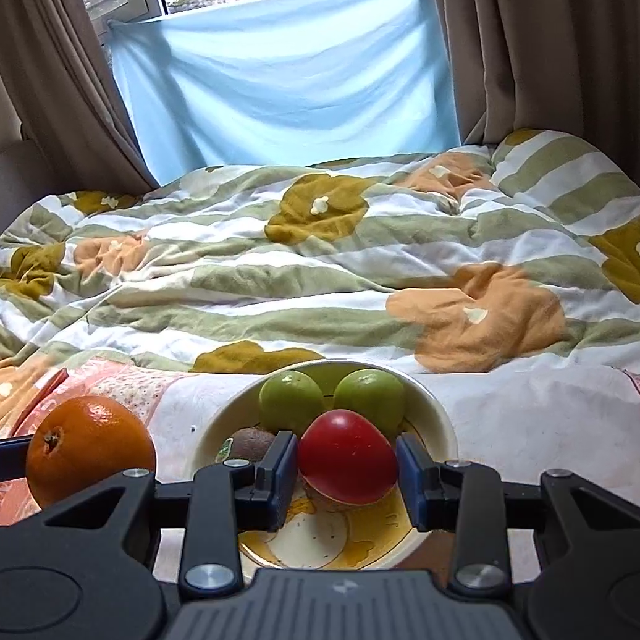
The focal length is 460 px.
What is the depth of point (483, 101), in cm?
110.2
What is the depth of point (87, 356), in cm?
88.2
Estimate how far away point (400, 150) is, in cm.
143.4
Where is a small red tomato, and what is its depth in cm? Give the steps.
Position in the image: (348, 463)
Endpoints: (311, 424), (382, 495)
Size in the image = sqrt((382 - 311)**2 + (495 - 424)**2) = 100 px
Physical size ~ 3.1 cm
Depth = focal length * physical size / size in the image = 460 * 3.1 / 100 = 14.3 cm
